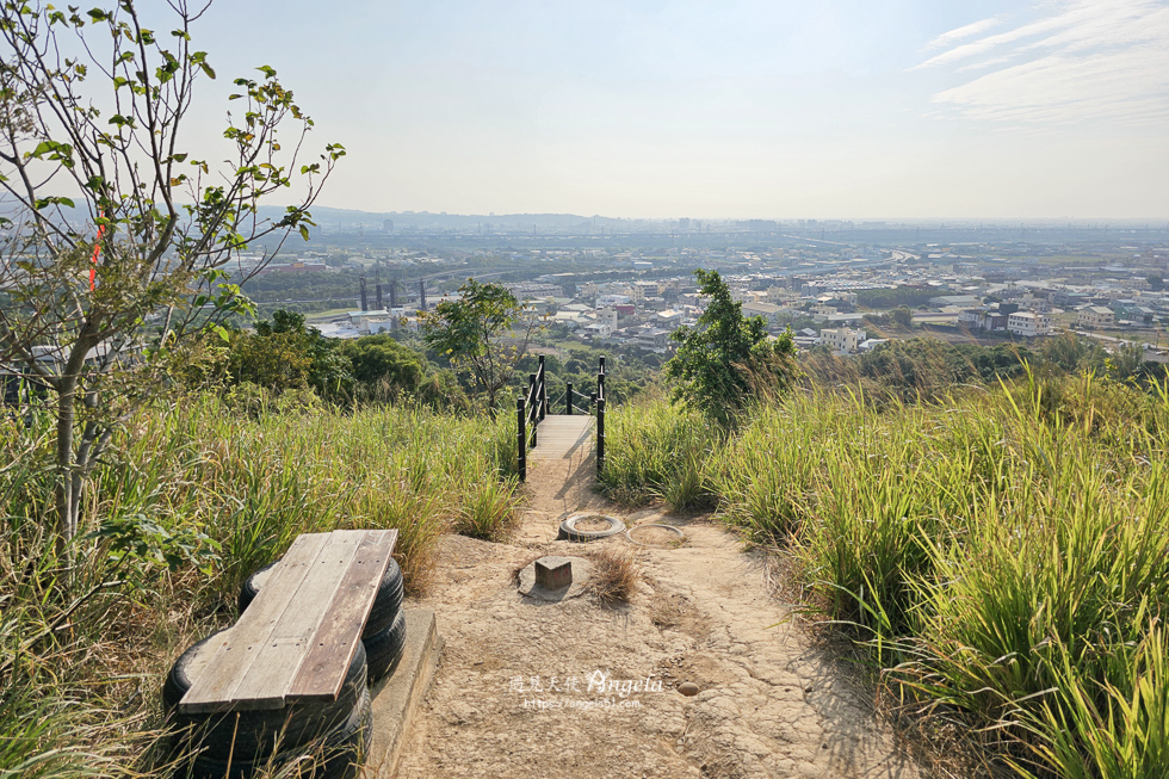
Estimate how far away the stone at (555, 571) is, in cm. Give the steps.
Opposite edges: (535, 572), (572, 572)
Real span across the line of sight: about 23.2 cm
Span in the image = 572 - 535 = 37 px
Focal length: about 620 px
Depth = focal length * real span / span in the image = 620 * 23.2 / 37 = 388.8 cm
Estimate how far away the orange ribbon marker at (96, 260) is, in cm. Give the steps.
Opposite edges: (100, 224), (89, 290)
Real span across the line of sight: about 26.5 cm
Span in the image = sqrt((100 - 89)^2 + (290 - 224)^2) = 67 px
Depth = focal length * real span / span in the image = 620 * 26.5 / 67 = 245.2 cm
